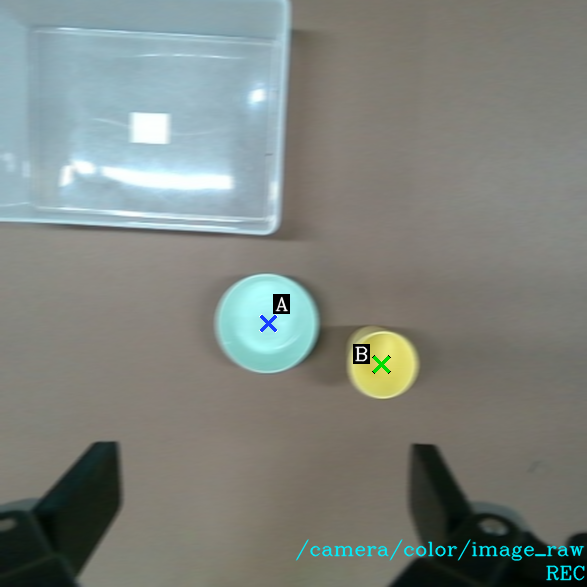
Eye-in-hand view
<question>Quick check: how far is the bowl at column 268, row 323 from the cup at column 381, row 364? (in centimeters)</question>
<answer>15.0</answer>
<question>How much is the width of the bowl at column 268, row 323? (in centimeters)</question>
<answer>12.4</answer>
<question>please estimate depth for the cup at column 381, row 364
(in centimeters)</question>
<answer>59.7</answer>
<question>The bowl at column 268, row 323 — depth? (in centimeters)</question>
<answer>63.0</answer>
